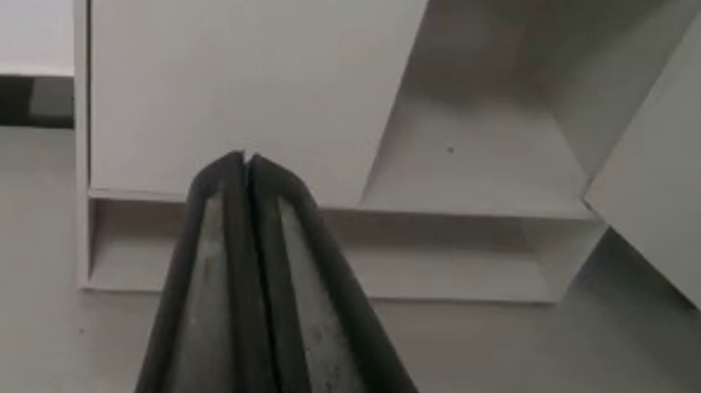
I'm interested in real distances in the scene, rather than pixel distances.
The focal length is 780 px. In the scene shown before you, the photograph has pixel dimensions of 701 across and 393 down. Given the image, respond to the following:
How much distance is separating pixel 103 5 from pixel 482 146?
0.342 m

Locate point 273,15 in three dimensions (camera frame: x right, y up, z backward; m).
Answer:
(-0.044, 0.100, -0.432)

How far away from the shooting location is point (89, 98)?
444 millimetres

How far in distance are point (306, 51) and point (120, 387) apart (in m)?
0.267

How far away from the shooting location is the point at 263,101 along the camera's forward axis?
0.471 meters

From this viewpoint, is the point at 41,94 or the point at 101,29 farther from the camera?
the point at 41,94

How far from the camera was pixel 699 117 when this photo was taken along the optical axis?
1.748 ft

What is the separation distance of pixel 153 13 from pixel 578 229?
15.32 inches

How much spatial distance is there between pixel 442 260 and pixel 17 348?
1.149 ft

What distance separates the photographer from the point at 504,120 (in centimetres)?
67.4

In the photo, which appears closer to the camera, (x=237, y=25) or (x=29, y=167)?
(x=237, y=25)

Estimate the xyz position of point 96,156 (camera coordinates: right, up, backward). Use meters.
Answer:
(-0.160, 0.026, -0.472)

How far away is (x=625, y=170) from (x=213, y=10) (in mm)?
317

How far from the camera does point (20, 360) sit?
0.518 metres

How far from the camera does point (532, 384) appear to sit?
0.626 m

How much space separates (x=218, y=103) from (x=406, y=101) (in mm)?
236

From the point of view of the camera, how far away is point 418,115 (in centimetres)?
65.6

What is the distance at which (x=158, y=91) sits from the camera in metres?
0.449

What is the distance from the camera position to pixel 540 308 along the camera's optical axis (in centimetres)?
68.4

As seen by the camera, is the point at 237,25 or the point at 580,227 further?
the point at 580,227

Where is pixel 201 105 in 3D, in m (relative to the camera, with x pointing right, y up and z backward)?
(-0.090, 0.055, -0.463)
